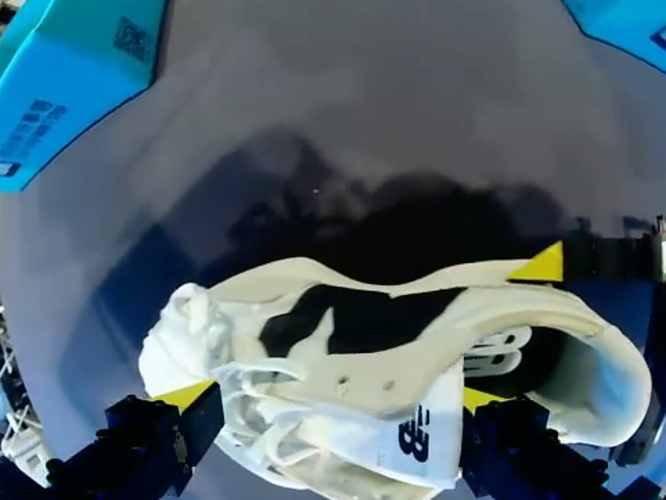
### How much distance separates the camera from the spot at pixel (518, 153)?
16.2 centimeters

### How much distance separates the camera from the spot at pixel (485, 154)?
16.6 centimeters

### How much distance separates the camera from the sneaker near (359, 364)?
9.2 centimeters

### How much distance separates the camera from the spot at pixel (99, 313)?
23.0 centimeters

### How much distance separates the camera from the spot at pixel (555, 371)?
11.8 centimeters

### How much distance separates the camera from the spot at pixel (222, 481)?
21.8 centimeters

